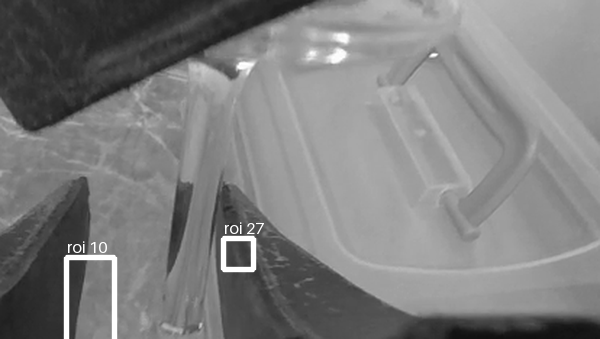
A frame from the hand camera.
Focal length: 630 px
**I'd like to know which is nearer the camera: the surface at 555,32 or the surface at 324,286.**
surface at 324,286

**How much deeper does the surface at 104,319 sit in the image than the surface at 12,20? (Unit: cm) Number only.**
42.7

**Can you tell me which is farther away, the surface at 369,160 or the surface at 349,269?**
surface at 369,160

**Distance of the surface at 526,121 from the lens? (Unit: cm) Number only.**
29.9

